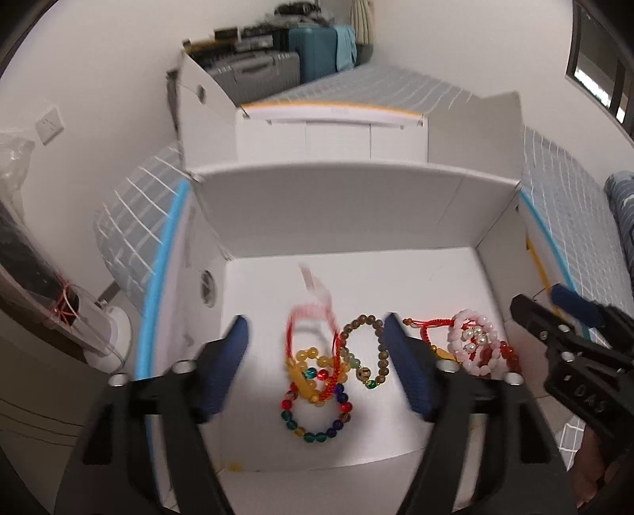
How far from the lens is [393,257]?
10.63 inches

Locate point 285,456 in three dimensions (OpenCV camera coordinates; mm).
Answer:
(-26, 168, 157)

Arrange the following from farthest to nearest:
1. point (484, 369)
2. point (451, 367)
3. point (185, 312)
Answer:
1. point (484, 369)
2. point (185, 312)
3. point (451, 367)

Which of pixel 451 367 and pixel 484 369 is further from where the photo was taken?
pixel 484 369

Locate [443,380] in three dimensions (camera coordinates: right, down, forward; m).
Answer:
(0.044, 0.041, 0.068)

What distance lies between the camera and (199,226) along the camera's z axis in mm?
181

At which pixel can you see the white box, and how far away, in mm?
(349, 206), 211 mm

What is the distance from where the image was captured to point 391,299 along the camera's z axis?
0.241 m

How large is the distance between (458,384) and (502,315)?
24.9 centimetres

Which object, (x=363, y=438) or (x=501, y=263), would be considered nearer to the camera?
(x=363, y=438)

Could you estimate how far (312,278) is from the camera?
0.252m

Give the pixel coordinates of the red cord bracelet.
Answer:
[313,337]

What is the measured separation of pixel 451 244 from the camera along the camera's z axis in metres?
0.274

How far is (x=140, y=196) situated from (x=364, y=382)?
419mm

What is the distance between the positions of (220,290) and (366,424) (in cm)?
18.7

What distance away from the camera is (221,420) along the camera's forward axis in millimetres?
171

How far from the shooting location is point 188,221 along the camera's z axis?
160 millimetres

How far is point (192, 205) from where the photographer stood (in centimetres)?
16.6

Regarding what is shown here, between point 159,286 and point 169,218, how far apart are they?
4.9 cm
